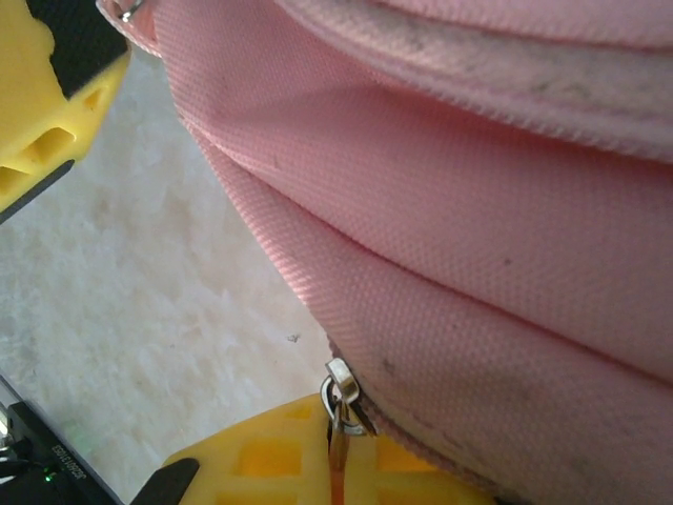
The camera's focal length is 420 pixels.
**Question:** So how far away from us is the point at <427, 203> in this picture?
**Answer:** The estimated depth of the point at <427, 203> from the camera is 2.5 in.

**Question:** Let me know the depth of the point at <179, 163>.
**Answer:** The point at <179, 163> appears at a camera distance of 8.3 in.

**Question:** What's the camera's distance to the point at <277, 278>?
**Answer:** The camera is separated from the point at <277, 278> by 7.1 in.

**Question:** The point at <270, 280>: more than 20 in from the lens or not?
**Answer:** No

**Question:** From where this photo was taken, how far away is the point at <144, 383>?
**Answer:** The z-distance from the camera to the point at <144, 383> is 9.8 in.

